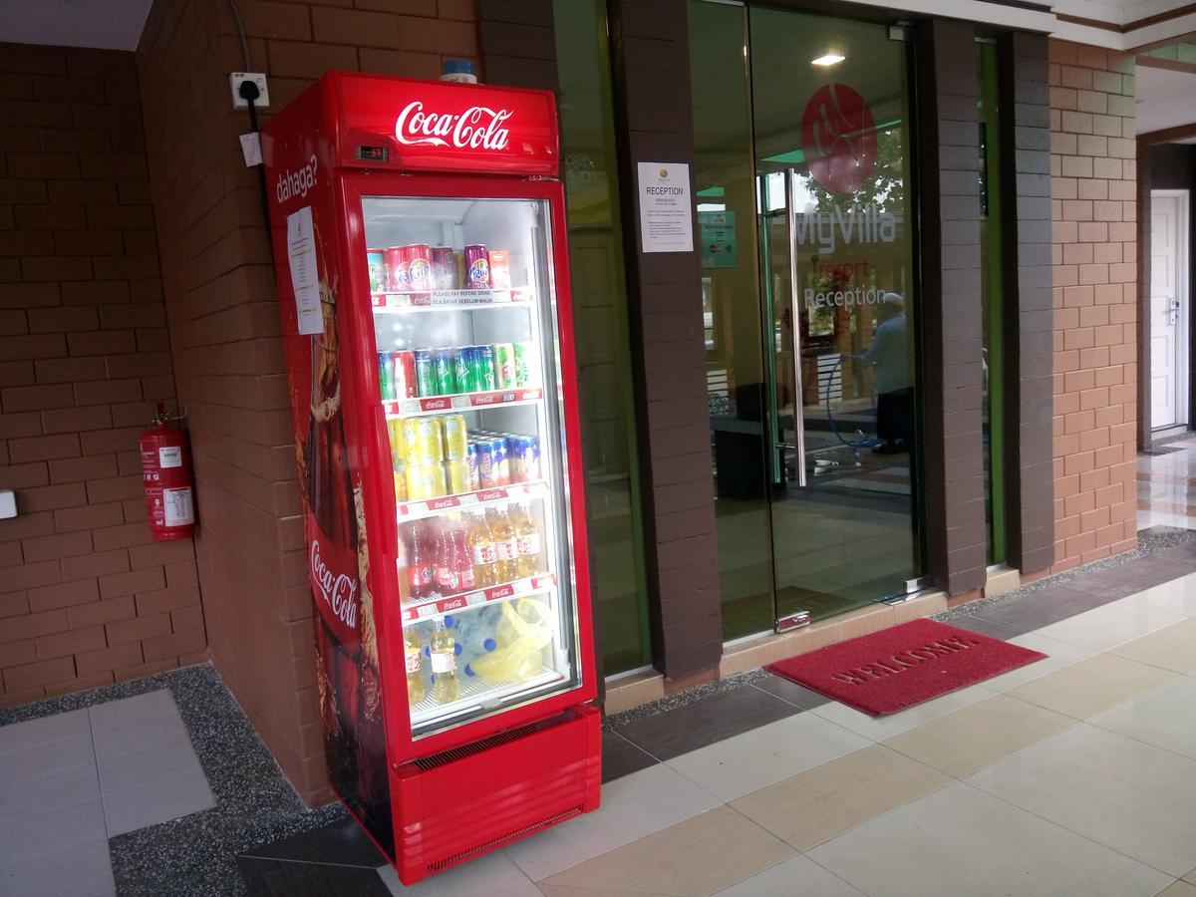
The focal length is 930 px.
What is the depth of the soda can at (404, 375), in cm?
260.4
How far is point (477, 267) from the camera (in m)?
2.725
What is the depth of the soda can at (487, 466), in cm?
278.9
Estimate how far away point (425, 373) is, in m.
2.650
